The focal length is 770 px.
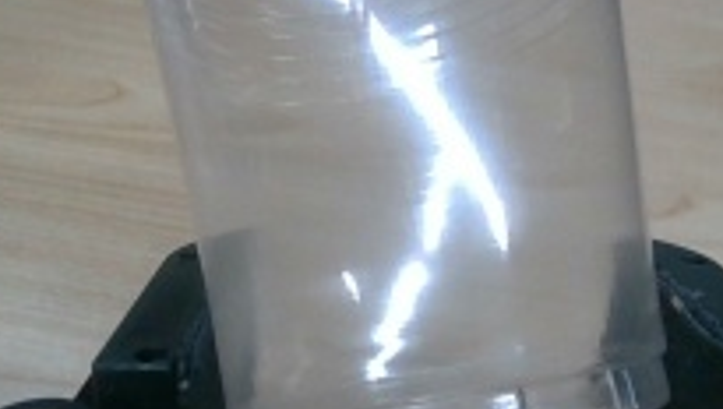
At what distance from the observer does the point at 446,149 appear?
7.6 cm

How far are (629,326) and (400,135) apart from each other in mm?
32

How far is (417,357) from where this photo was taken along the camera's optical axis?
0.246ft

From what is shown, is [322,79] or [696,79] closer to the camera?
[322,79]

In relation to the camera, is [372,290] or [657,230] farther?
[657,230]

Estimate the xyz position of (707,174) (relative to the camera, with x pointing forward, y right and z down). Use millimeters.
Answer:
(233, 104, -9)

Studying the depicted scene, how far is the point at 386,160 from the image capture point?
76 mm

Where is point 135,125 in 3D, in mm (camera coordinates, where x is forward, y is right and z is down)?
(215, -63, -22)

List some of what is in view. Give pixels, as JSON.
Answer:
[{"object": "clear plastic cup", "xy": [403, 156]}]

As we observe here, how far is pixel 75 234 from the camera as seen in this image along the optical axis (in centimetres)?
18.4

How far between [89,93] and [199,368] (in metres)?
0.17

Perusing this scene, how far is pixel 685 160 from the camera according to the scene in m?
0.24

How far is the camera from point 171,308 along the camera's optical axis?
8.1cm

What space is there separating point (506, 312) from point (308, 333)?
0.065ft

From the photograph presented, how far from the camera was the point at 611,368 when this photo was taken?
0.08 meters

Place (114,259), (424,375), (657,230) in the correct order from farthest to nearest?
(657,230) > (114,259) > (424,375)

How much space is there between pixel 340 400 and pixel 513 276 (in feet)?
0.07

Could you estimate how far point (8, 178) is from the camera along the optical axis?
7.63 inches
